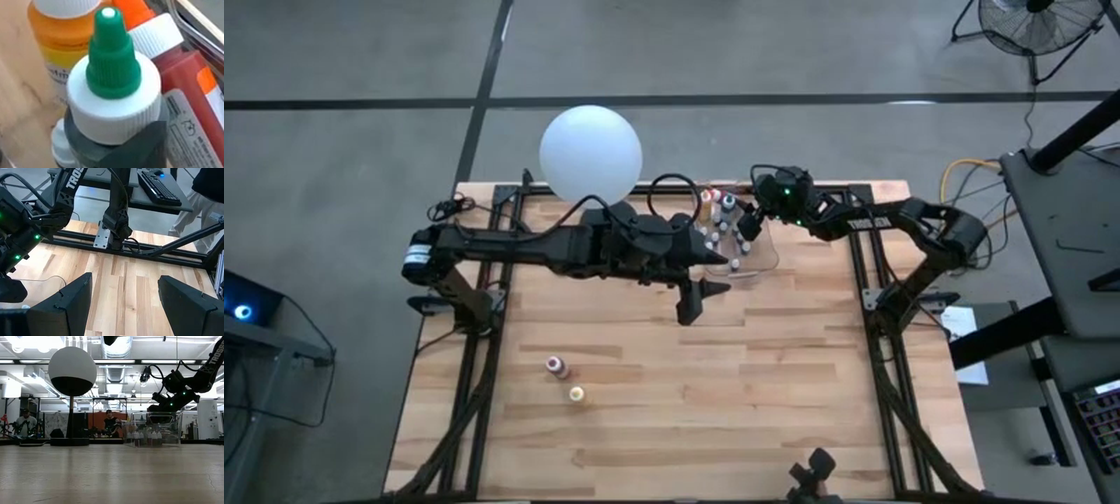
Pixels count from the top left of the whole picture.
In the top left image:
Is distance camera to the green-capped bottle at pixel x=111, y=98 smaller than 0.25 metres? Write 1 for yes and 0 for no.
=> 1
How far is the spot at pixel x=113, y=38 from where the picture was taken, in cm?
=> 9.6 centimetres.
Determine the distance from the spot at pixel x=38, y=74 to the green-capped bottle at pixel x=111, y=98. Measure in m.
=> My estimate is 0.143 metres.
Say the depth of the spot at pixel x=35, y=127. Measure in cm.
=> 21.6 centimetres, roughly.
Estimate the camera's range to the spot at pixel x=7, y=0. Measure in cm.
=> Roughly 28.5 centimetres from the viewpoint.
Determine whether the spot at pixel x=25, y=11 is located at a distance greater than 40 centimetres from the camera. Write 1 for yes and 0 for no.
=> 0
